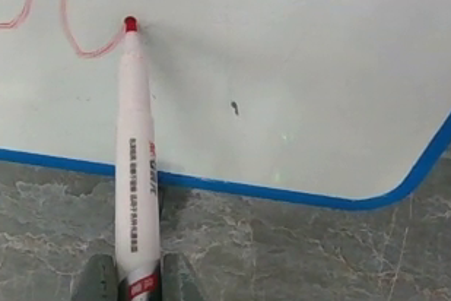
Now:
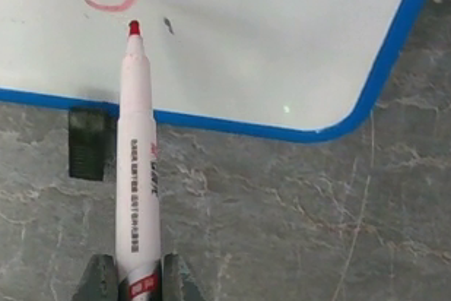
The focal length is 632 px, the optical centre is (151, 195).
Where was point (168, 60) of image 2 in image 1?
[234, 136]
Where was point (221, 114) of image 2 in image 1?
[277, 175]
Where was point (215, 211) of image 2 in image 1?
[260, 261]
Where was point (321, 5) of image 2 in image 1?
[392, 85]
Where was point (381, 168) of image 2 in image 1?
[419, 219]
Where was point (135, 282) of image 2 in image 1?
on the gripper
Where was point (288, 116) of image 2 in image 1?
[342, 178]
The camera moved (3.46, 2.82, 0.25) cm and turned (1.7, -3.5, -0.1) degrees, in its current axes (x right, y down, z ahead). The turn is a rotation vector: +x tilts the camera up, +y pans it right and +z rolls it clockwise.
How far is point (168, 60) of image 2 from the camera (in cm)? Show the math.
Match in image 1: (234, 136)
Lens distortion: small
With the camera's turn undone = (234, 136) rotated by (-1.7, 3.5, 0.1) degrees = (273, 155)
Parallax in x = 273 − 168 = 105 px
Pixels from centre = 273 − 151 = 122 px
Depth = (focal length × move right − pixels from centre × move ahead) / parallax = (632 × 3.46 − 122 × 0.25) / 105 = (2186.72 − 30.5) / 105 = 2156.22 / 105 = 20.5 cm
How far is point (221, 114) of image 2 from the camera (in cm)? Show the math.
Match in image 1: (277, 175)
Lens distortion: small
With the camera's turn undone = (277, 175) rotated by (-1.7, 3.5, 0.1) degrees = (318, 194)
Parallax in x = 318 − 221 = 97 px
Pixels from centre = 318 − 151 = 167 px
Depth = (focal length × move right − pixels from centre × move ahead) / parallax = (632 × 3.46 − 167 × 0.25) / 97 = (2186.72 − 41.75) / 97 = 2144.97 / 97 = 22.1 cm
